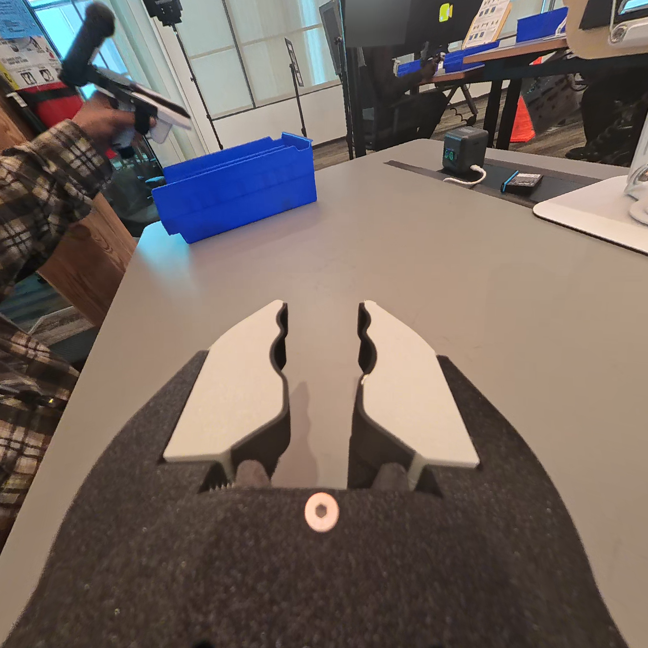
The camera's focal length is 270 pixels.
How far away from the viewer does the blue box at [238, 196] sit?

About 48.2 cm.

From where the camera is, is the white tray at [592, 214] the more distant one compared to the surface at [149, 61]?

No.

How much further away from here is the surface at [91, 232] than the surface at [529, 356]?

About 44.2 cm.

How far back from the lens is the surface at [546, 127]?

About 213.6 cm.

Need depth of the surface at [80, 300] from the camera.

About 72.0 cm.

Estimate depth: the surface at [628, 166].

About 180.8 cm.

How far is the surface at [424, 148] from me, looking through this camera?

About 66.8 cm.

